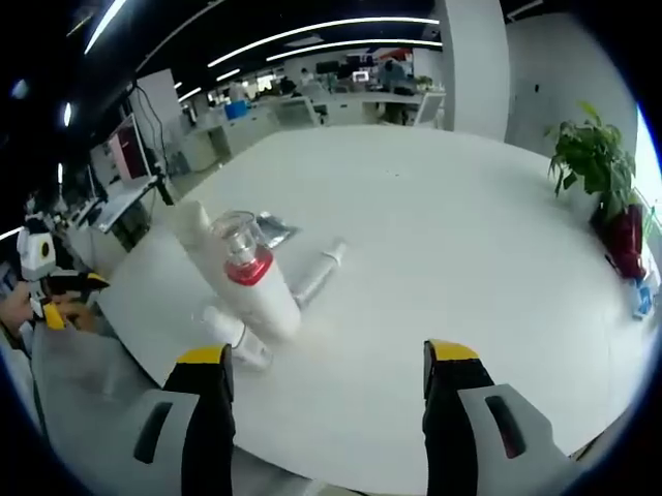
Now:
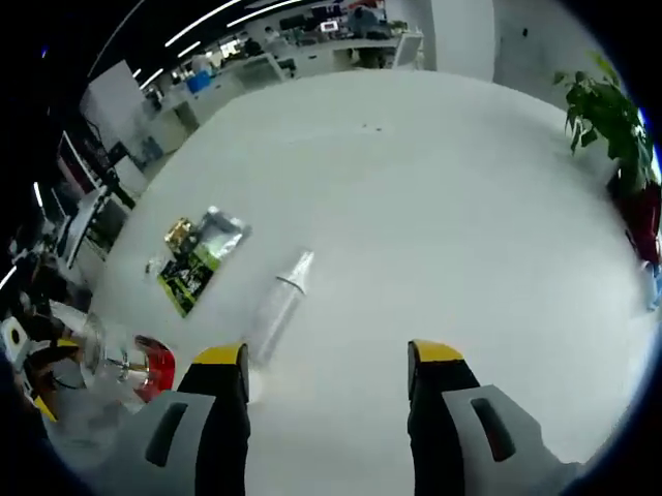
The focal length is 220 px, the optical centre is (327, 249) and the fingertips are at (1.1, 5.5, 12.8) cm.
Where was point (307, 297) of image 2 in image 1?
[338, 273]
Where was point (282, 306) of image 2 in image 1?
[323, 272]
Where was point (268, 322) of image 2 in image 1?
[307, 284]
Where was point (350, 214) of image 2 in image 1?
[374, 227]
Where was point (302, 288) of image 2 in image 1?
[338, 263]
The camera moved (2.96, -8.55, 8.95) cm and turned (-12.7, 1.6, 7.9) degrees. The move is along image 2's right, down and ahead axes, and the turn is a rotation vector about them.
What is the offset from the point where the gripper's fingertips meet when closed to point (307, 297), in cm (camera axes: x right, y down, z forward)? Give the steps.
Same point in image 1: (338, 273)
Lens distortion: small
Without the rotation = (338, 273) rotated by (12.7, -1.6, -7.9) degrees = (332, 223)
Parallax in y = 223 - 297 = -74 px
Pixels from centre = 223 - 249 = -26 px
Depth = (focal length * move down - pixels from centre * move ahead) / parallax = (220 * (-8.55) - (-26) * 8.95) / (-74) = (-1881 - (-232.7)) / (-74) = -1648.3 / (-74) = 22.3 cm
Right of the camera = (x - centre x) * depth / focal length = (307 - 327) * 22.3 / 220 = -2.0 cm
Down from the camera = (y - centre y) * depth / focal length = (297 - 249) * 22.3 / 220 = 4.9 cm
From the fingertips = (right, down, depth) - fingertips = (-2.0, 4.9, 22.3) - (1.1, 5.5, 12.8) = (-3.1, -0.6, 9.5) cm
Would closing now pinch that exact spot? no
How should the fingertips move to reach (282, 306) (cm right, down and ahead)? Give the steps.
Same point in image 1: (323, 272)
Lens distortion: small
Without the rotation = (323, 272) rotated by (12.7, -1.6, -7.9) degrees = (317, 224)
Parallax in y = 224 - 306 = -82 px
Pixels from centre = 224 - 249 = -25 px
Depth = (focal length * move down - pixels from centre * move ahead) / parallax = (220 * (-8.55) - (-25) * 8.95) / (-82) = (-1881 - (-223.75)) / (-82) = -1657.25 / (-82) = 20.2 cm
Right of the camera: about -4.2 cm
Down from the camera: about 5.4 cm
From the fingertips = (right, down, depth) - fingertips = (-4.2, 5.4, 20.2) - (1.1, 5.5, 12.8) = (-5.3, -0.1, 7.4) cm
Would closing now pinch that exact spot? no
